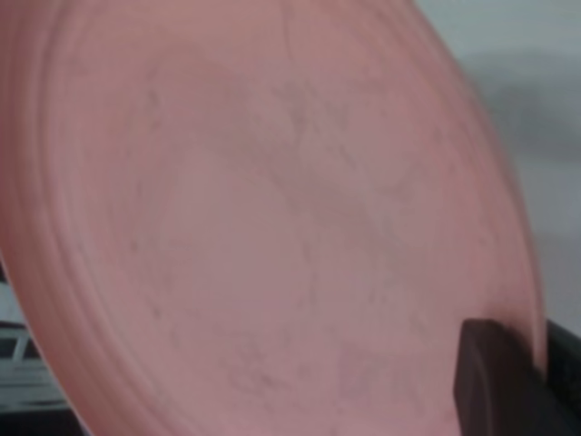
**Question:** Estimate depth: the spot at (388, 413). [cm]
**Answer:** 15.3 cm

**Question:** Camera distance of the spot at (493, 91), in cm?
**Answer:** 21.4 cm

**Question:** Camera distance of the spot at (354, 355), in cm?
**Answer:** 15.7 cm

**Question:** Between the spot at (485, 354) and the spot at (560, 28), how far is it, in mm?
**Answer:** 144 mm

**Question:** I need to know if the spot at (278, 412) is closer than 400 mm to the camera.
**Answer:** Yes

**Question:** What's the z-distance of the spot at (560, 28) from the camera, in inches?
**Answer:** 7.8 in

